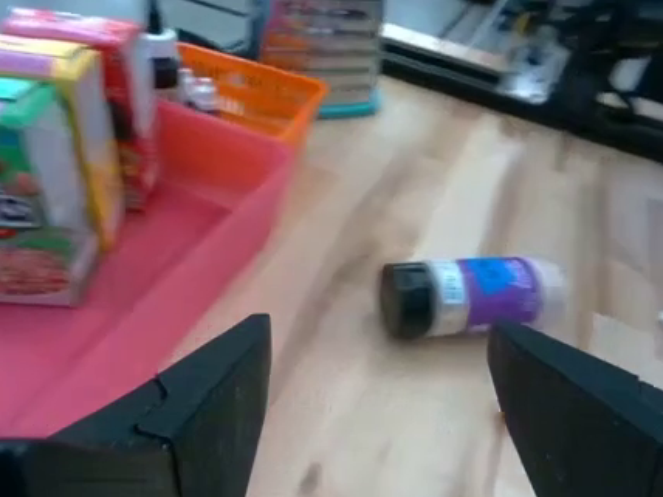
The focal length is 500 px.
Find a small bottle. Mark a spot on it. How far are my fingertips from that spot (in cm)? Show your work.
Where the fingertips would meet: at (382, 336), depth ~ 11.0 cm
Small bottle: at (446, 298), depth ~ 29.0 cm
Ahead = object depth - fingertip depth = 29.0 - 11.0 = 18.0 cm
Right of the fingertips ~ 5.4 cm
Down from the fingertips ~ 0.9 cm
Distance = sqrt(ahead**2 + right**2 + down**2) = sqrt(18.0**2 + 5.4**2 + 0.9**2) = 18.8 cm
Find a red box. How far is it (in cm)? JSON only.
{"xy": [112, 36], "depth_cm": 29.0}
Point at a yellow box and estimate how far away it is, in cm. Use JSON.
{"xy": [61, 64], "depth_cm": 25.1}
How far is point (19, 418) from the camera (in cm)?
24.4
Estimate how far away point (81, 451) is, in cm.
4.1
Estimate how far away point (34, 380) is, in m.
0.26
